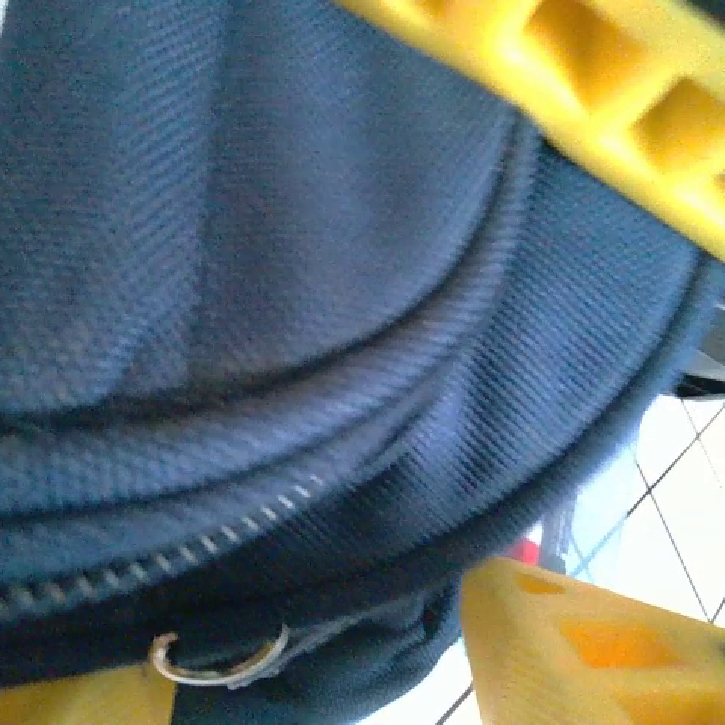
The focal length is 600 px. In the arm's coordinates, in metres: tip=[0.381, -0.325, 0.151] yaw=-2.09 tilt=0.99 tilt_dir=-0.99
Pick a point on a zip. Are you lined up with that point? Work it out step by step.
Zip: pixel (62, 580)
Going straight down, the gripper lands at: (89, 592)
Offset right in the picture ≈ -0.044 m
Offset up in the picture ≈ -0.001 m
Picture right, in the arm's axes = (cos(yaw), sin(yaw)) = (cos(-2.09), sin(-2.09)) = (-0.496, -0.868)
Picture up, in the arm's axes = (-sin(yaw), cos(yaw)) = (0.868, -0.496)
Move = offset right * picture right + offset up * picture up = -0.044 * (-0.496, -0.868) + (-0.001) * (0.868, -0.496) = (0.021, 0.039) m
Goal = tip + move = (0.381, -0.325) + (0.021, 0.039) = (0.402, -0.286) m
Distance to move = sqrt(0.021^2 + 0.039^2) = 0.044 m
Lined up (within 0.02 m)? 0.044 >= 0.02, so no
